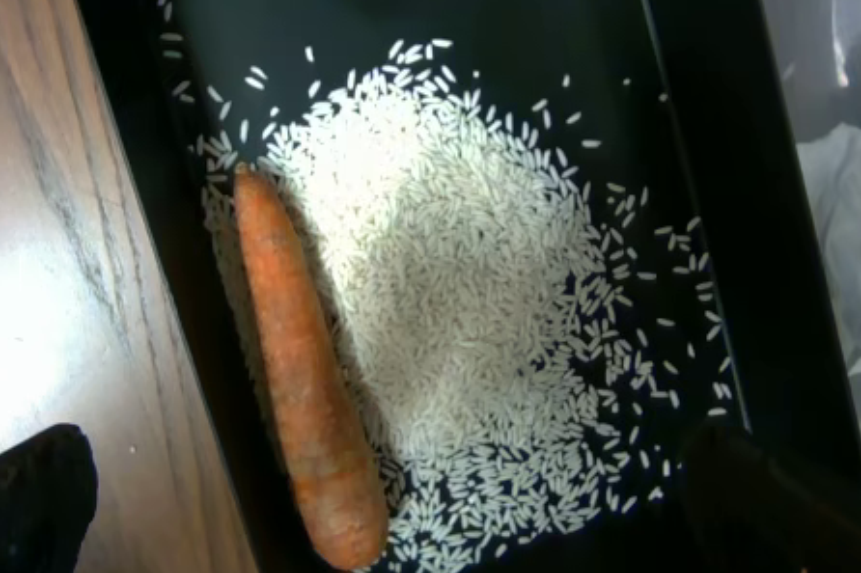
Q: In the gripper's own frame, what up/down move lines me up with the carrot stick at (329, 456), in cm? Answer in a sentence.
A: Shift 7.0 centimetres down.
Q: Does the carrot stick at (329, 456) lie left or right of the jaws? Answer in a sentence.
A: Pretty sure it's left.
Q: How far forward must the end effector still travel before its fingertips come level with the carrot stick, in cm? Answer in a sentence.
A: The carrot stick is 6.9 centimetres ahead.
